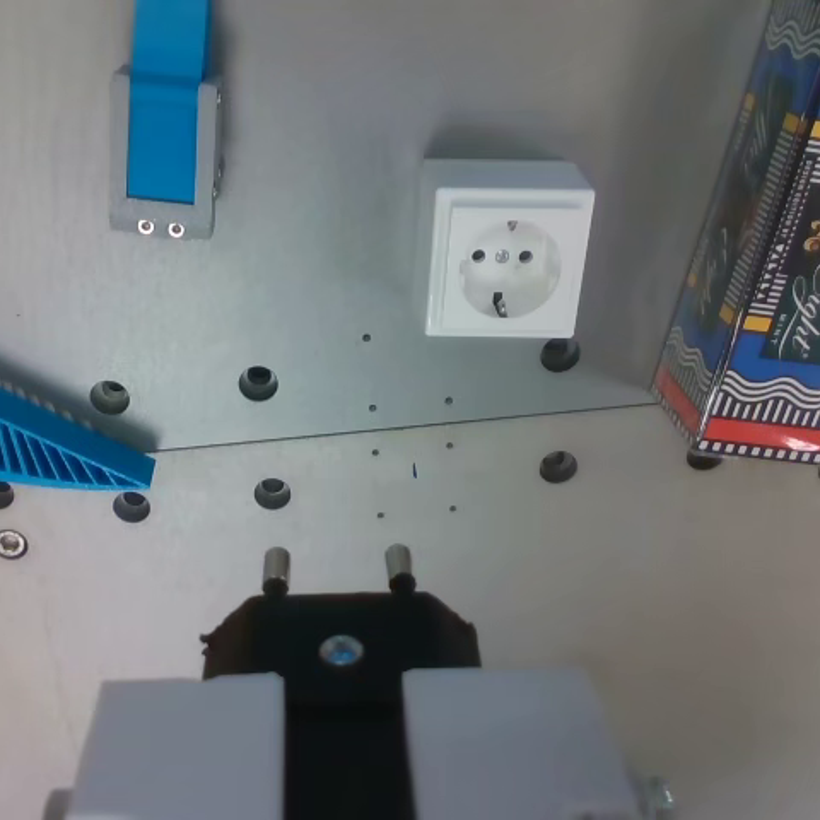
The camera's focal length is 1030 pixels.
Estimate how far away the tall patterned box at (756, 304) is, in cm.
41.8
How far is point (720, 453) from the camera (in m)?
0.432
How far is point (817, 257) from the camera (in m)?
0.392
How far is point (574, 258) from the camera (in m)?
0.403
